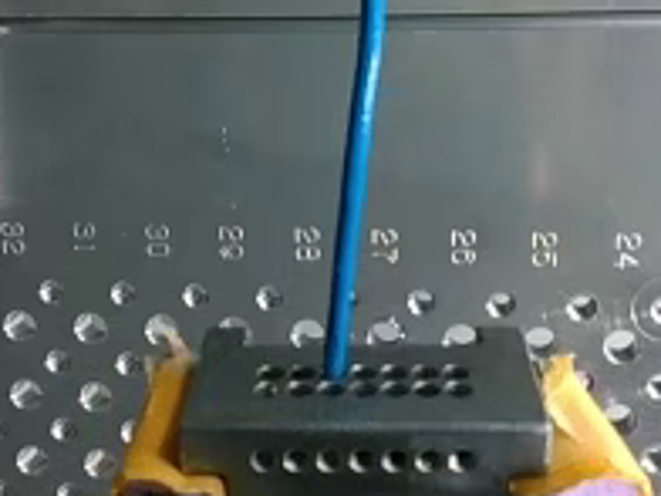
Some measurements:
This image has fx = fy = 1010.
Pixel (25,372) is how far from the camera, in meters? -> 0.282 m.
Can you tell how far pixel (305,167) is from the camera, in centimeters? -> 25.5 cm.
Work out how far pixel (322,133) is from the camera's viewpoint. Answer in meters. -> 0.252 m.
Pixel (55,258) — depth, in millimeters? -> 272 mm.
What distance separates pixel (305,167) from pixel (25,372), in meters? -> 0.099 m.
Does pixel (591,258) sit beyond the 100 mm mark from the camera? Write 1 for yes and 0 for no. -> 1
